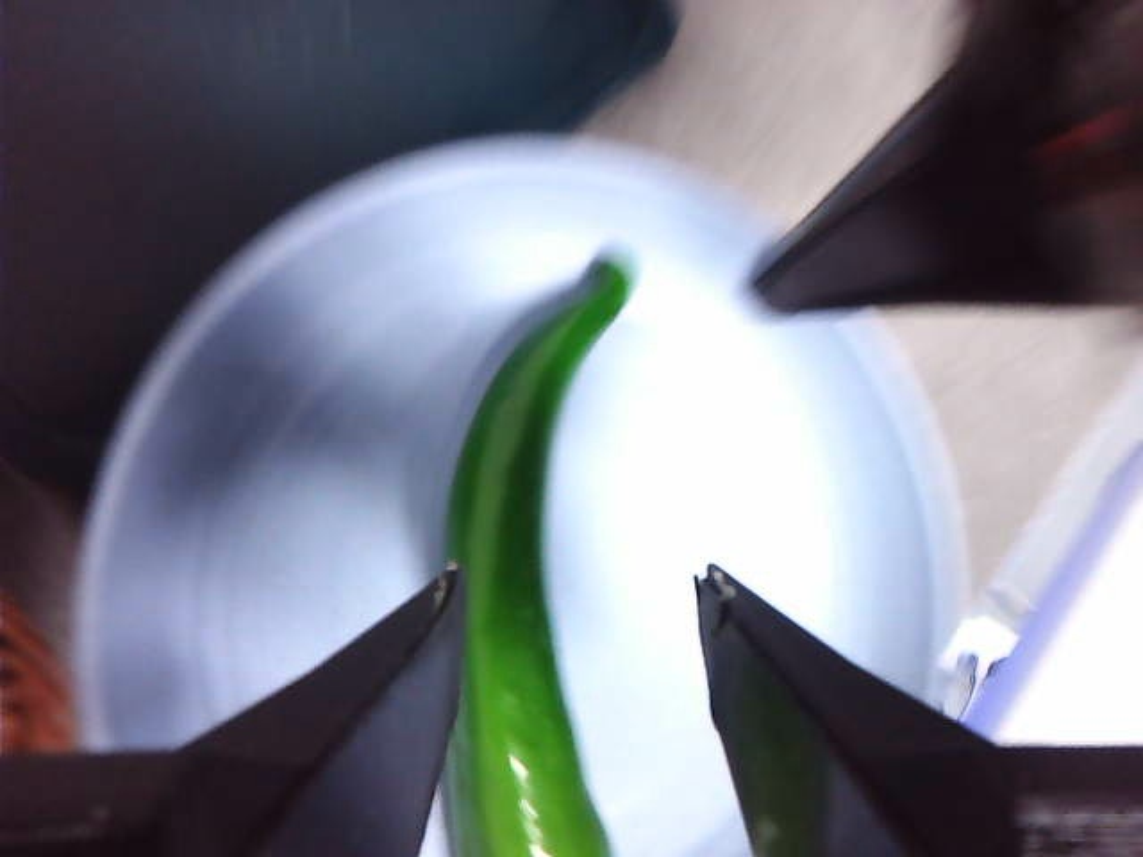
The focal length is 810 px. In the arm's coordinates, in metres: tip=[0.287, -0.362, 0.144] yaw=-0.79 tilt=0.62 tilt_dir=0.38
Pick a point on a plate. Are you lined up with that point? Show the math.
Plate: pixel (743, 438)
Where the gripper would land if lowered vertically: (499, 597)
Gap right in the picture ≈ 0.087 m
Gap up in the picture ≈ 0.053 m
Picture right, in the arm's axes = (cos(yaw), sin(yaw)) = (cos(-0.79), sin(-0.79)) = (0.704, -0.710)
Picture up, in the arm's axes = (-sin(yaw), cos(yaw)) = (0.710, 0.704)
Move = gap right × picture right + gap up × picture up = 0.087 × (0.704, -0.710) + 0.053 × (0.710, 0.704) = (0.099, -0.024) m
New position = tip + move = (0.287, -0.362) + (0.099, -0.024) = (0.386, -0.386) m
Distance to move = √(0.099² + (-0.024)²) = 0.102 m
Lined up (within 0.02 m)? 0.102 ≥ 0.02, so no
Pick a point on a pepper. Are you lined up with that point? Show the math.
Pepper: pixel (518, 793)
Where the gripper would land if lowered vertically: (499, 597)
Gap right in the picture ≈ 0.004 m
Gap up in the picture ≈ -0.047 m
Picture right, in the arm's axes = (cos(yaw), sin(yaw)) = (cos(-0.79), sin(-0.79)) = (0.704, -0.710)
Picture up, in the arm's axes = (-sin(yaw), cos(yaw)) = (0.710, 0.704)
Move = gap right × picture right + gap up × picture up = 0.004 × (0.704, -0.710) + (-0.047) × (0.710, 0.704) = (-0.031, -0.036) m
New position = tip + move = (0.287, -0.362) + (-0.031, -0.036) = (0.256, -0.398) m
Distance to move = √((-0.031)² + (-0.036)²) = 0.048 m
Lined up (within 0.02 m)? 0.048 ≥ 0.02, so no
